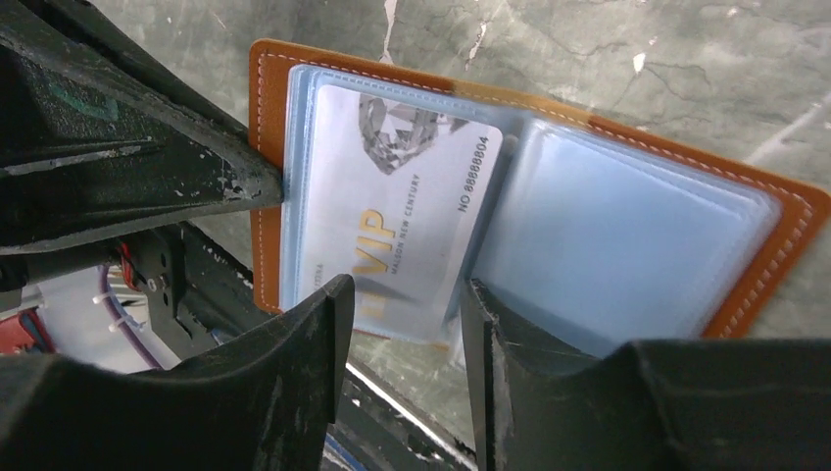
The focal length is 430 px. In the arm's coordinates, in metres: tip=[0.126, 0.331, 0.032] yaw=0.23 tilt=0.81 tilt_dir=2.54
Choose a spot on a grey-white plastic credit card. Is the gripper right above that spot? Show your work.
Grey-white plastic credit card: at (392, 197)
Where the gripper would land: (406, 286)
Gap right in the picture ≈ 0.002 m
Gap up in the picture ≈ 0.033 m
Picture right, in the arm's axes = (cos(yaw), sin(yaw)) = (cos(0.23), sin(0.23)) = (0.974, 0.228)
Picture up, in the arm's axes = (-sin(yaw), cos(yaw)) = (-0.228, 0.974)
Move = gap right × picture right + gap up × picture up = 0.002 × (0.974, 0.228) + 0.033 × (-0.228, 0.974) = (-0.006, 0.033) m
Goal = tip + move = (0.126, 0.331) + (-0.006, 0.033) = (0.120, 0.364) m
Length of the move = √((-0.006)² + 0.033²) = 0.034 m
Lined up (within 0.02 m)? 0.034 ≥ 0.02, so no
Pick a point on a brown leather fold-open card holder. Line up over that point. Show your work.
Brown leather fold-open card holder: at (774, 245)
Where the gripper would land: (406, 286)
Gap right in the picture ≈ 0.097 m
Gap up in the picture ≈ 0.029 m
Picture right, in the arm's axes = (cos(yaw), sin(yaw)) = (cos(0.23), sin(0.23)) = (0.974, 0.228)
Picture up, in the arm's axes = (-sin(yaw), cos(yaw)) = (-0.228, 0.974)
Move = gap right × picture right + gap up × picture up = 0.097 × (0.974, 0.228) + 0.029 × (-0.228, 0.974) = (0.088, 0.050) m
Goal = tip + move = (0.126, 0.331) + (0.088, 0.050) = (0.214, 0.381) m
Length of the move = √(0.088² + 0.050²) = 0.101 m
Already lined up (within 0.02 m)? 0.101 ≥ 0.02, so no
